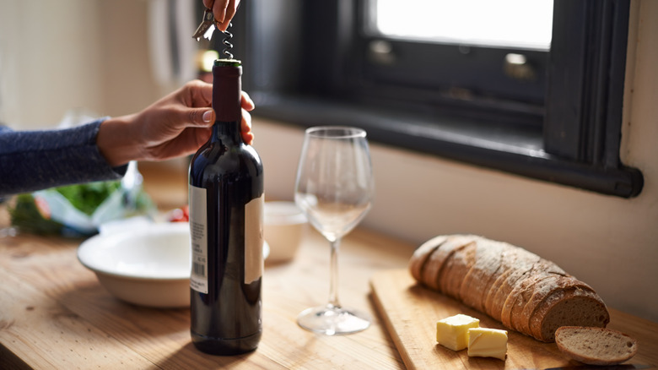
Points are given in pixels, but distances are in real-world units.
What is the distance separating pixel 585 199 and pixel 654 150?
5.3 inches

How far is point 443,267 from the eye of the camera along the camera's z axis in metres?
1.04

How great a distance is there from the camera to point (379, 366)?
2.86 ft

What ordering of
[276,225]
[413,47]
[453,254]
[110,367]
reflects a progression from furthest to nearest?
[413,47], [276,225], [453,254], [110,367]

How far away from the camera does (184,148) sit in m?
1.09

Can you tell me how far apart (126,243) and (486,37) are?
886 millimetres

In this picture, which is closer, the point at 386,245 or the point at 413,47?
the point at 386,245

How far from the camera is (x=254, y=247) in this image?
87 cm

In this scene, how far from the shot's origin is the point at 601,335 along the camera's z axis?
840 mm

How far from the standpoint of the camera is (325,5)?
1.81 m

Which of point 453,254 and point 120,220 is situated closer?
point 453,254

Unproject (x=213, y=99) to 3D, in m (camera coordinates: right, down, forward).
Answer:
(-0.14, -0.10, 0.84)

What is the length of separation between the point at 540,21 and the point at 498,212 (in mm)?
432

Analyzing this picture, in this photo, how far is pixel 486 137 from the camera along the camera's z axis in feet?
4.32

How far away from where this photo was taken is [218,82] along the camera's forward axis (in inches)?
32.6

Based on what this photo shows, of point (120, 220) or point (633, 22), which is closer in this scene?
point (633, 22)

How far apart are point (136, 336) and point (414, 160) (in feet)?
2.20

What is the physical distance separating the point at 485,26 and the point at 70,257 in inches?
38.9

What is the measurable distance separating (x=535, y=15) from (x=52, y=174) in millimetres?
977

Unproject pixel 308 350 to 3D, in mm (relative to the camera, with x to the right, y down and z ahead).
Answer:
(-28, 220, 915)

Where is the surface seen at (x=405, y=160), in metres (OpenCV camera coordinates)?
(0.16, -0.05, 1.41)

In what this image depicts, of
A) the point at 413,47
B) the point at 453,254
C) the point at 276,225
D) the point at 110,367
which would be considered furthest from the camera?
the point at 413,47

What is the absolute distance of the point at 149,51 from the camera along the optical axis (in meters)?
2.22
